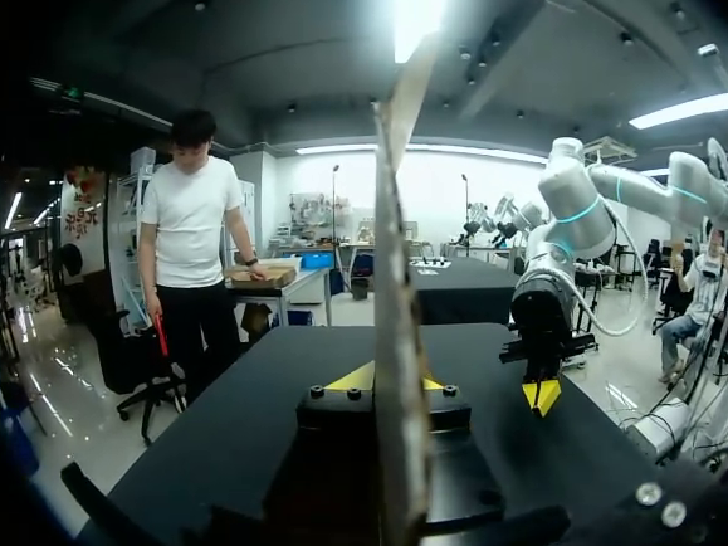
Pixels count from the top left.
If I'm looking through this camera, how far away is pixel (590, 157)? (in cm) Roughly is fine. Digits only.
306
What is the direct line distance between pixel (590, 157) and pixel (425, 340)? (in cm) Roughly is fine. Digits only.
503
i need the depth for pixel (468, 122)
(in cm) Roughly is fine. Digits only.
389
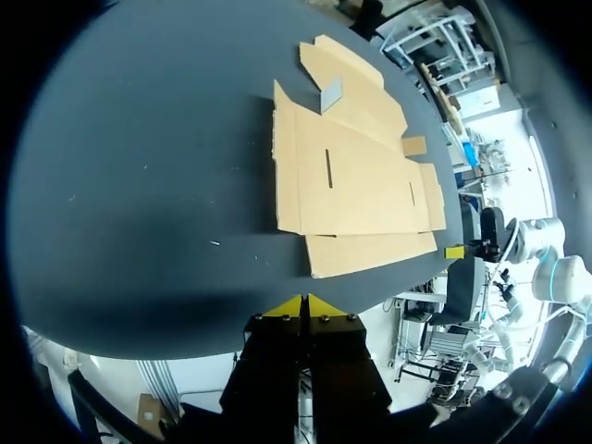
If I'm looking through this camera, how far away is pixel (241, 144)? (in cm) Roughly is fine. Digits only.
14
What is the direct line distance between pixel (455, 303) and pixel (370, 343)? (in cm) Roughly is fine. Digits only.
75
i need the depth for pixel (351, 88)
(in cm) Roughly is fine. Digits only.
25
